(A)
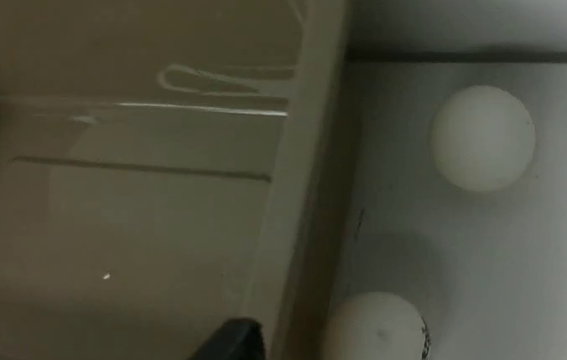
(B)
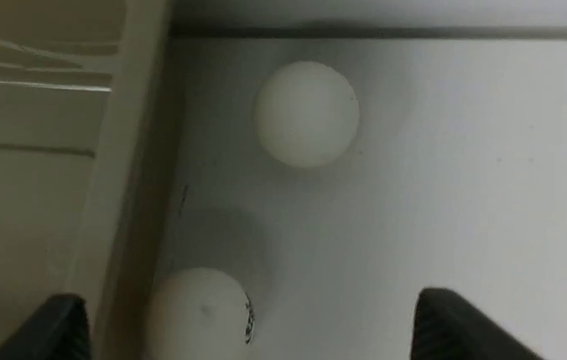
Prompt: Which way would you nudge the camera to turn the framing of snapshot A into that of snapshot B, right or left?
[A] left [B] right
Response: [B] right

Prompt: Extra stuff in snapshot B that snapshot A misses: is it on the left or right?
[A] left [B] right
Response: [B] right

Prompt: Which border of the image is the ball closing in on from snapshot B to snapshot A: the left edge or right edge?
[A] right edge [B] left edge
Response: [A] right edge

